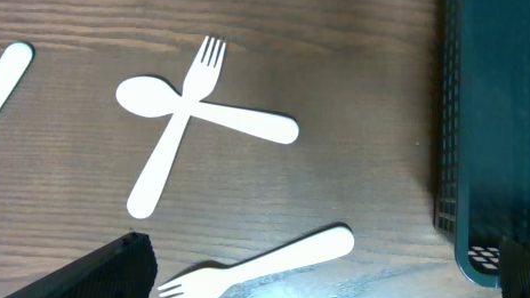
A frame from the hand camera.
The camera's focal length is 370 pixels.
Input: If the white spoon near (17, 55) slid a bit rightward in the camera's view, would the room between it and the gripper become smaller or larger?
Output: Smaller
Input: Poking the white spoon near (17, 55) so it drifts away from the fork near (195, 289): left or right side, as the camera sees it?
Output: Right
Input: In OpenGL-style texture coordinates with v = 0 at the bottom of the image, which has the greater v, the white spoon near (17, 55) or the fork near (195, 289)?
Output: The white spoon
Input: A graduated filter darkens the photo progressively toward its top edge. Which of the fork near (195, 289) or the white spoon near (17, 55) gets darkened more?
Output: The white spoon
